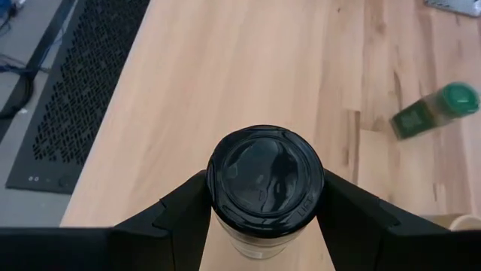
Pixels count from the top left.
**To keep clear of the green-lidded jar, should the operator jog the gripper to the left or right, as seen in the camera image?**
left

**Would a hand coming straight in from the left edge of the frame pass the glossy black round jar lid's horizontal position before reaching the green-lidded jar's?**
yes

